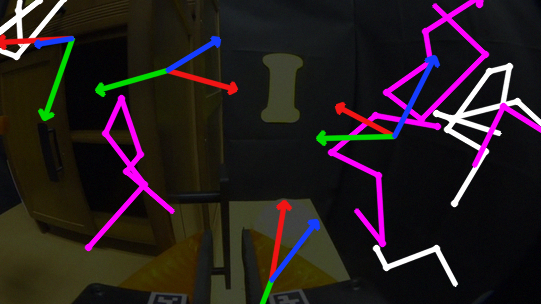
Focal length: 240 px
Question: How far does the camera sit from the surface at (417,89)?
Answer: About 700 mm.

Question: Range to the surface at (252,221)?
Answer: About 739 mm.

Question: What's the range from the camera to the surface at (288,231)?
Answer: About 578 mm.

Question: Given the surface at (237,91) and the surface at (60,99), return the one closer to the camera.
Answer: The surface at (60,99).

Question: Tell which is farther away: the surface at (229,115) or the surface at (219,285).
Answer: The surface at (229,115).

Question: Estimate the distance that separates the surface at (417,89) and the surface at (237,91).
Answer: About 696 mm.

